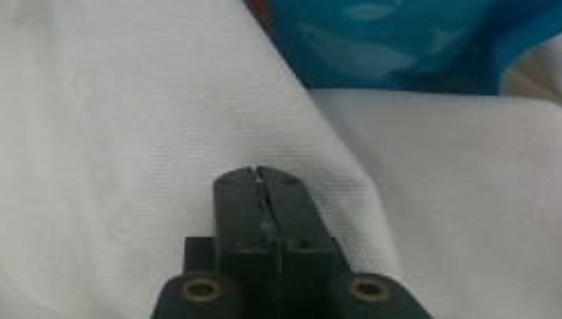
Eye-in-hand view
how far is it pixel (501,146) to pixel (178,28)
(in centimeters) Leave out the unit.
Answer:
8.6
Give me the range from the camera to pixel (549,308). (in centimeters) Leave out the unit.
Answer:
13.0
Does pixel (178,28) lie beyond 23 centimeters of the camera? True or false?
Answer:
False.
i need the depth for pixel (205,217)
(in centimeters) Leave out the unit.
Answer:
11.9
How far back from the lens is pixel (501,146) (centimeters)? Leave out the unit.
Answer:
13.3
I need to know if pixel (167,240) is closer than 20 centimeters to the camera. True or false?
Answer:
True.
